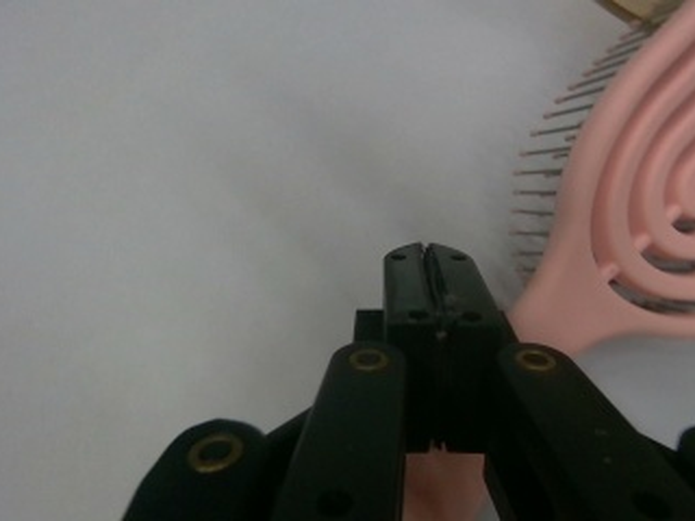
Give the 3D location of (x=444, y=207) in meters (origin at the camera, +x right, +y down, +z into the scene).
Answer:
(0.029, -0.016, 0.139)

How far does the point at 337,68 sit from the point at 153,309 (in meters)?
0.10

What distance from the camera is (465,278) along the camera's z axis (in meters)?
0.09

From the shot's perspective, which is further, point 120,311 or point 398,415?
point 120,311

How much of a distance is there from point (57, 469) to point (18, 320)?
4.0cm

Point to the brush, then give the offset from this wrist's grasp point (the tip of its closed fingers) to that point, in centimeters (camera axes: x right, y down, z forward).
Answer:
[678, 196], offset (6.1, -2.1, -0.6)

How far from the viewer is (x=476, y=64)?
15.9 cm

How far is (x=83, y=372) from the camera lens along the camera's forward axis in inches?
4.83

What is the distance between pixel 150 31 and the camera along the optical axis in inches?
6.49

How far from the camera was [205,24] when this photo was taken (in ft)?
0.55

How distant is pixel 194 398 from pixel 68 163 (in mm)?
82

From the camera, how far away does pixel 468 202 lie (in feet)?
0.46

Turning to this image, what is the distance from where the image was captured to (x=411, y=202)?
14.0 centimetres

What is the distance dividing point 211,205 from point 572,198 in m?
0.10

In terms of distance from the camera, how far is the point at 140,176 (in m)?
0.14

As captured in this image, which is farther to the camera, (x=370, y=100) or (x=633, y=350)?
(x=370, y=100)

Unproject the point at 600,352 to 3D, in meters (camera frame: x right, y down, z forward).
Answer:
(0.068, 0.025, 0.123)

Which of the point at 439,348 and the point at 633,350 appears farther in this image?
the point at 633,350
